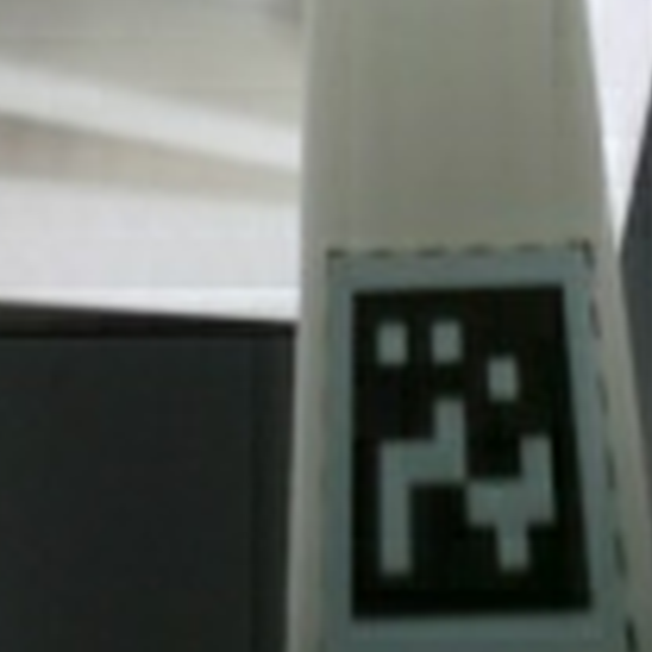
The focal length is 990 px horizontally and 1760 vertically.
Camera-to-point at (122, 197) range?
Approximately 22.2 cm.
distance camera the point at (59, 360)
Approximately 27.2 cm.
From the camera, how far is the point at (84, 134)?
Approximately 22.4 cm.
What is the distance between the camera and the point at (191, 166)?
Approximately 22.4 cm.
